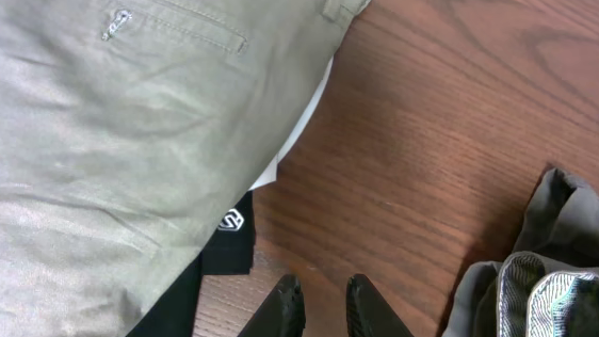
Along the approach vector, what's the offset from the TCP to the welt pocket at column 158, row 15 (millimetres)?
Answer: ~155 millimetres.
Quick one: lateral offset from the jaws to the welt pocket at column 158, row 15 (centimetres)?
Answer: 10.0 centimetres to the left.
